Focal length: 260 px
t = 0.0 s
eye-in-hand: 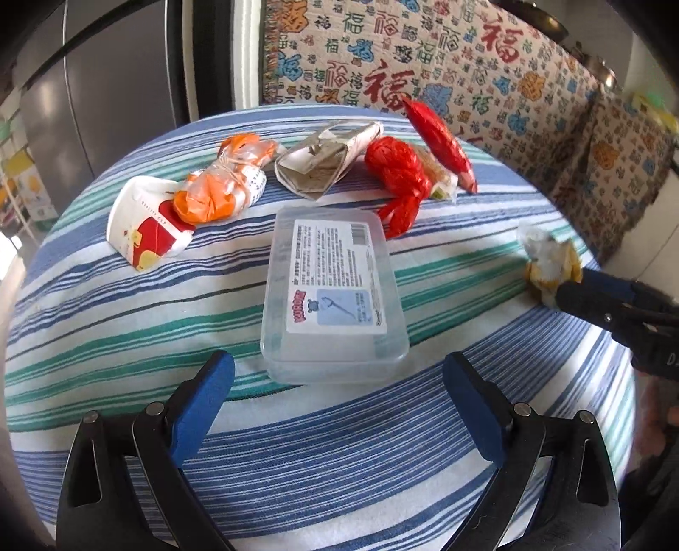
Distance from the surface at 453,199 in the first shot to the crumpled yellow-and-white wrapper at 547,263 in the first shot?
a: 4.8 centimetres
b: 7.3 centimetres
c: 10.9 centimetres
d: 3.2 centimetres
c: 10.9 centimetres

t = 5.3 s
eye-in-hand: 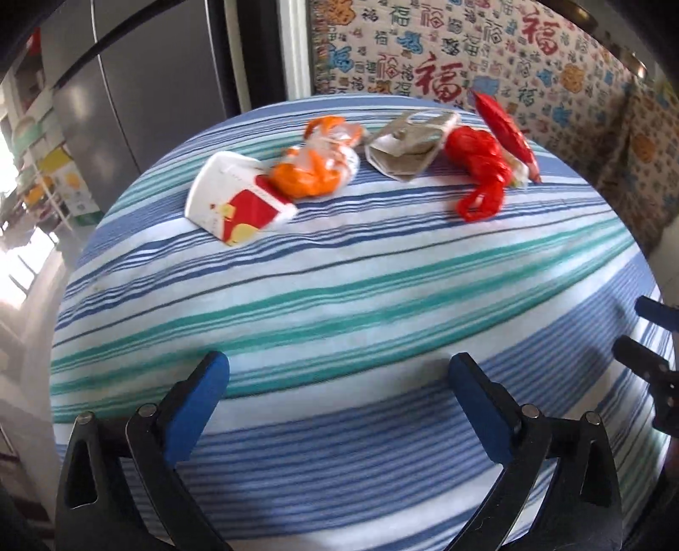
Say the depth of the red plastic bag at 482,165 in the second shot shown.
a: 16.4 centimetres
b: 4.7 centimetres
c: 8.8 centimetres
a: 16.4 centimetres

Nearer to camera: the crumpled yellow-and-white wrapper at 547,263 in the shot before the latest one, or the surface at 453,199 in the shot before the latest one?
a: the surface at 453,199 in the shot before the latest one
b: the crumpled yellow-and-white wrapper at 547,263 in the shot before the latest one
b: the crumpled yellow-and-white wrapper at 547,263 in the shot before the latest one

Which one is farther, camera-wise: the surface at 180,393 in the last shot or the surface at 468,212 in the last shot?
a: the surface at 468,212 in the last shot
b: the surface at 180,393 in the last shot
a: the surface at 468,212 in the last shot

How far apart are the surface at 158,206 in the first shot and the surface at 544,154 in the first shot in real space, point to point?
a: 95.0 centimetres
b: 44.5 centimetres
a: 95.0 centimetres

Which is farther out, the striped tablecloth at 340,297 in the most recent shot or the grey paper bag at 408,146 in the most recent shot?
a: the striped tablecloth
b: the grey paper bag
b: the grey paper bag

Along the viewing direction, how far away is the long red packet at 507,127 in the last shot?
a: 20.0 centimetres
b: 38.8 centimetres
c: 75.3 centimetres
a: 20.0 centimetres

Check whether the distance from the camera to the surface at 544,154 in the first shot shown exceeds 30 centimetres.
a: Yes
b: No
a: Yes

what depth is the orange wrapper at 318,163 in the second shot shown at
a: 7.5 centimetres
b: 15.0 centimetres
b: 15.0 centimetres

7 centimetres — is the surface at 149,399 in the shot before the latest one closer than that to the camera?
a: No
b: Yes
a: No

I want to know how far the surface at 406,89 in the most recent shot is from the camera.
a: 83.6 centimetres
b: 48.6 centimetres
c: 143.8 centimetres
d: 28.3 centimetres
b: 48.6 centimetres

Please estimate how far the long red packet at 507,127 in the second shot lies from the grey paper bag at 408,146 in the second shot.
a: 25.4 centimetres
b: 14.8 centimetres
b: 14.8 centimetres

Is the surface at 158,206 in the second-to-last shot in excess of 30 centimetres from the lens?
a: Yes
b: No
b: No

